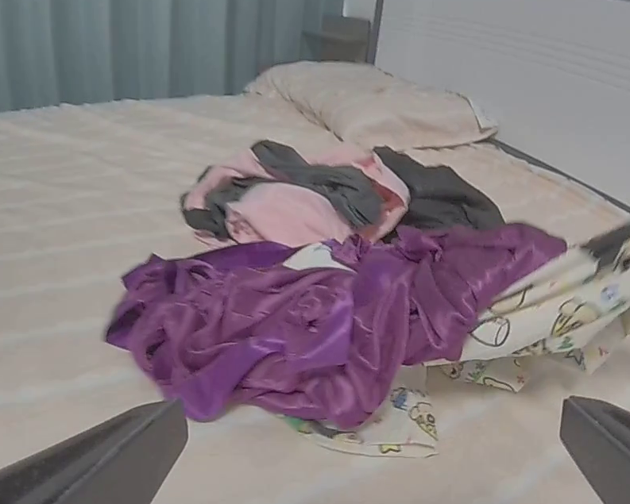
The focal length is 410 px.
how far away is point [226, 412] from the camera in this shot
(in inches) 13.4 inches.
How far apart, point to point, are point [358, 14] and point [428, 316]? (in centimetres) 155.8 centimetres.
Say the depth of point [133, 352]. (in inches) 14.4 inches.
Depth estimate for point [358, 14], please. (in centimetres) 147.7 centimetres.
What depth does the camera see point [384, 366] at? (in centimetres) 28.5 centimetres.
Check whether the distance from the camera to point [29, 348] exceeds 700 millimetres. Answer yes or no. No.
